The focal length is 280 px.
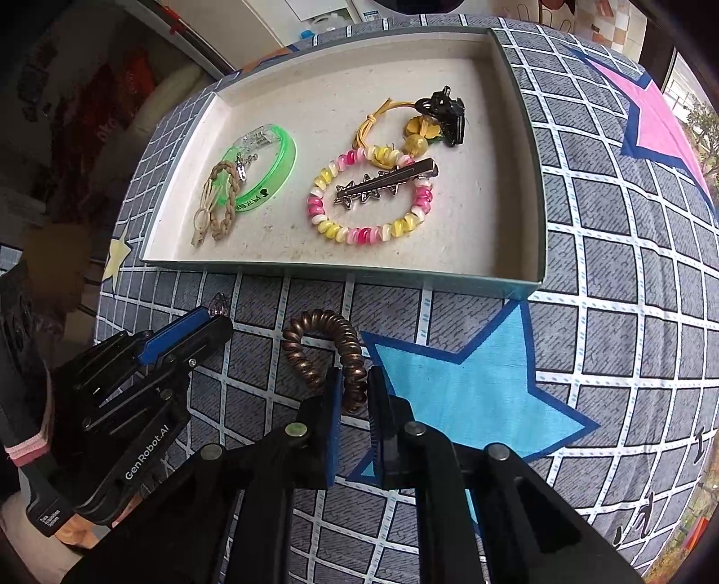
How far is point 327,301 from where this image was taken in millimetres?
159

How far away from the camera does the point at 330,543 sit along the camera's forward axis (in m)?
0.13

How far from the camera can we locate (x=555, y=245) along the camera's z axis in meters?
0.11

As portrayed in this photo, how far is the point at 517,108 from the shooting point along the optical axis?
102mm

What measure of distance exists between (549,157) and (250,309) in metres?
0.22

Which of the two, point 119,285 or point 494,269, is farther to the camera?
point 119,285

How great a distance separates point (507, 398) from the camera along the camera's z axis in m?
0.12

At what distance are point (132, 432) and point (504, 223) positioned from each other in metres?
0.20

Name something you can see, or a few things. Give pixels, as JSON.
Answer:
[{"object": "brown coil tie", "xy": [325, 355]}]

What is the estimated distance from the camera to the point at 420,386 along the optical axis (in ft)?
0.44

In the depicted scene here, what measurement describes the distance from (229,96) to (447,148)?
0.26m

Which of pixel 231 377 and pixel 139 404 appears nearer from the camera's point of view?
pixel 139 404

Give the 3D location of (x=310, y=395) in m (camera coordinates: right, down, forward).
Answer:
(-0.024, 0.052, 0.154)

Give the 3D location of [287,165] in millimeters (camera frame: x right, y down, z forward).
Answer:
(-46, -102, 177)

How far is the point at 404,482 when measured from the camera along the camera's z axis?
6.2 centimetres

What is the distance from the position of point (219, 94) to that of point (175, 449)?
1.248 ft

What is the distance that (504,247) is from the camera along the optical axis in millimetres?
124

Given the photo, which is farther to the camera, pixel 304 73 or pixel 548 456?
pixel 304 73
